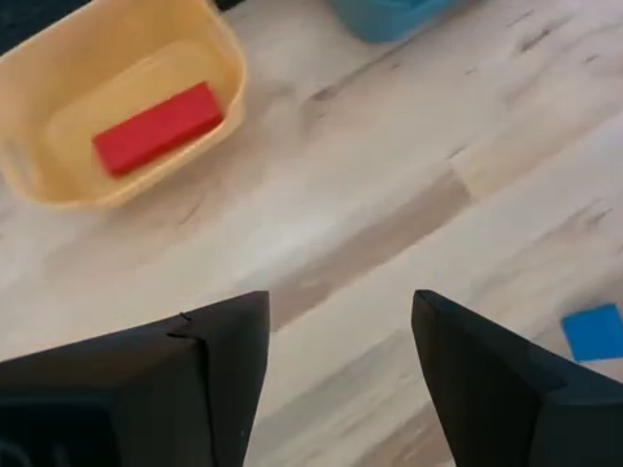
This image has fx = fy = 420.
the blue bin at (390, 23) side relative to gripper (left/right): Right.
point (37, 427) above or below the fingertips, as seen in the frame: Below.
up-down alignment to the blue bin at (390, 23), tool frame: Up by 4 in.
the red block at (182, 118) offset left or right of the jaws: Left by 4 in.
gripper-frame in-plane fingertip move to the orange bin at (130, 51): Left by 5 in, then up by 3 in.
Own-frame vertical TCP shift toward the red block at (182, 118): Up.
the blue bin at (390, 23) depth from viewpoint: 11 in.
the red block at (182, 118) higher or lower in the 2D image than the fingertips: Higher.
